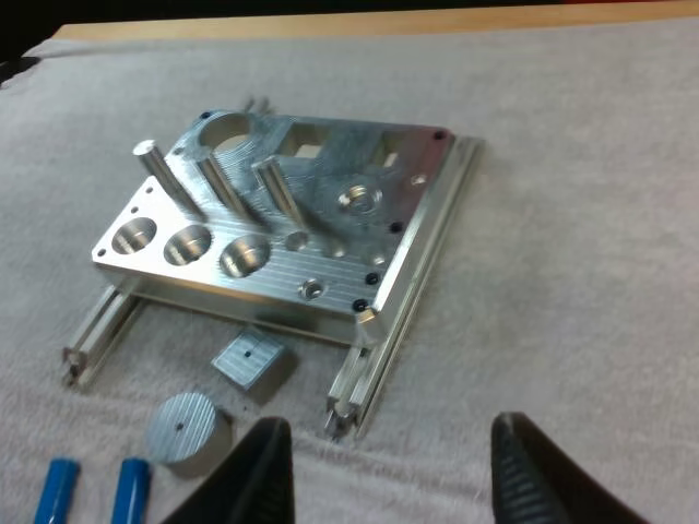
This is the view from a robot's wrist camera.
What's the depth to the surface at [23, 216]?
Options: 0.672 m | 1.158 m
0.672 m
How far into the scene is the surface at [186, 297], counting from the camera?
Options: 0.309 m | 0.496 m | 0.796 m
0.496 m
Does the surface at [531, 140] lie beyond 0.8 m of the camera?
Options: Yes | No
No
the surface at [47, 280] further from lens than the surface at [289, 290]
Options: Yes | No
Yes
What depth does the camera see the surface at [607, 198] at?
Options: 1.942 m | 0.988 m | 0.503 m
0.503 m
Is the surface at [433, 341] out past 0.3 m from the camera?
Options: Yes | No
Yes
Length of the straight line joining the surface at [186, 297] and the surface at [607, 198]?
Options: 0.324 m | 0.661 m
0.324 m
